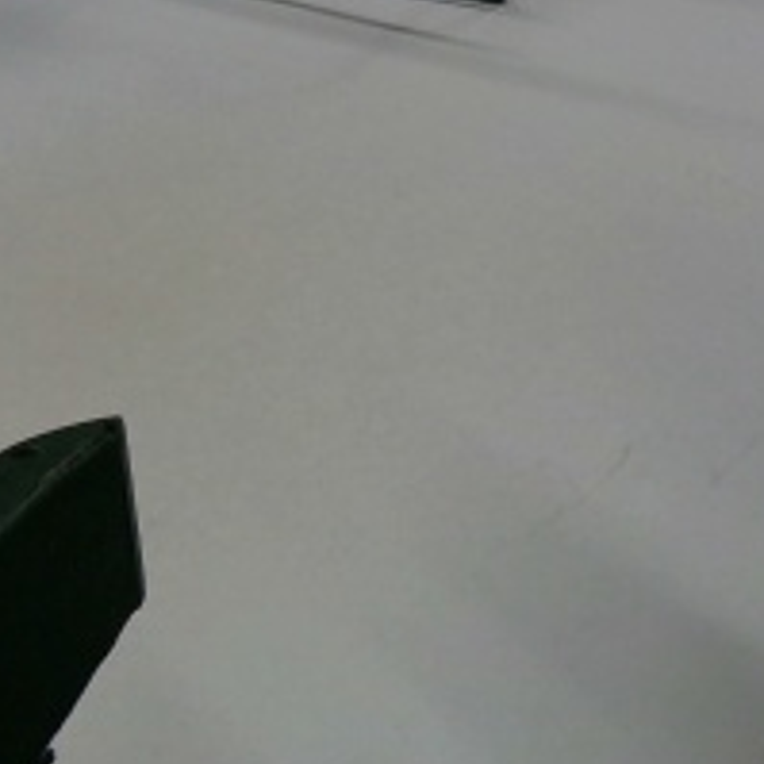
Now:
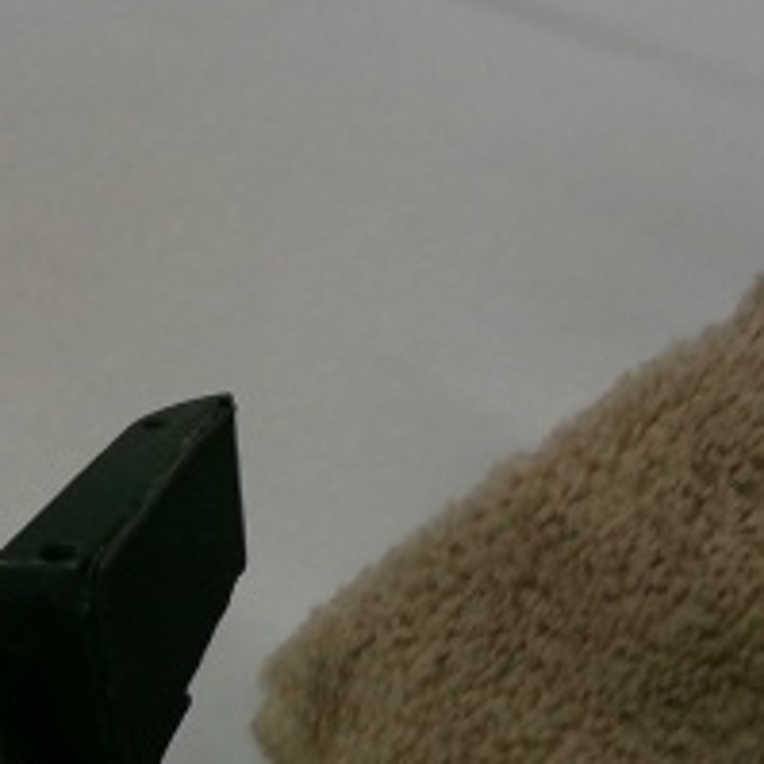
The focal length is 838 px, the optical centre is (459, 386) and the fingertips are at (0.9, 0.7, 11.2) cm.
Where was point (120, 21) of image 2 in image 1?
[178, 112]
